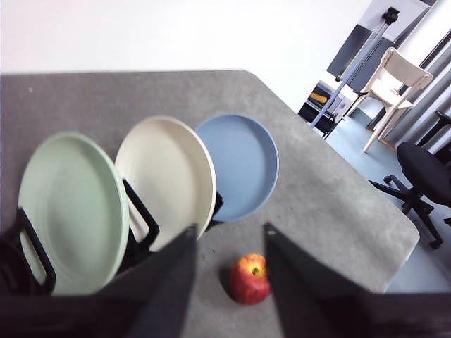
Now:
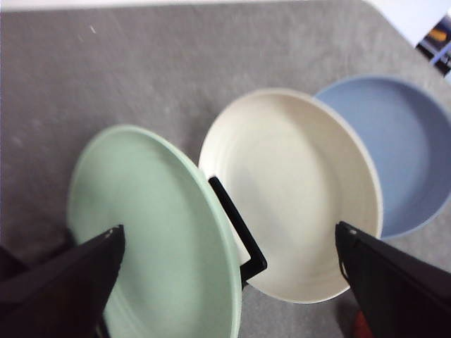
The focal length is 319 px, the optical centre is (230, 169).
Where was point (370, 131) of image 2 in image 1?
[232, 150]
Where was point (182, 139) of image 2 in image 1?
hidden
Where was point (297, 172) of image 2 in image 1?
[177, 170]
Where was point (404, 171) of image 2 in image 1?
[254, 173]
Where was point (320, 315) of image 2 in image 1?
[207, 275]
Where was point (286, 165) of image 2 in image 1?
[170, 166]
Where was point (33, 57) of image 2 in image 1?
out of view
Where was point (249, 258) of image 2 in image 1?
[150, 233]
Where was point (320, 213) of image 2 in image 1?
[192, 192]
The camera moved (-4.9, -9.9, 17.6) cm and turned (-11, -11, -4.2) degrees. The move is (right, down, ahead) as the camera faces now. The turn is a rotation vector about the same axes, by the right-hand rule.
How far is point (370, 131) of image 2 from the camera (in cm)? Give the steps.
Match in image 1: (232, 150)
Lens distortion: small
Corrected for the turn = (232, 150) rotated by (11, 11, 4.2) degrees = (299, 88)
Parallax in x = 299 - 370 = -71 px
Pixels from centre = 299 - 230 = 69 px
Depth = (focal length * move right - pixels from centre * move ahead) / parallax = (319 * (-4.9) - 69 * 17.6) / (-71) = (-1563.1 - 1214.4) / (-71) = -2777.5 / (-71) = 39.1 cm
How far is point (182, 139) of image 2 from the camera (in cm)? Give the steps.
Match in image 1: hidden, so can't triangulate
Estimated depth ~ 44.4 cm
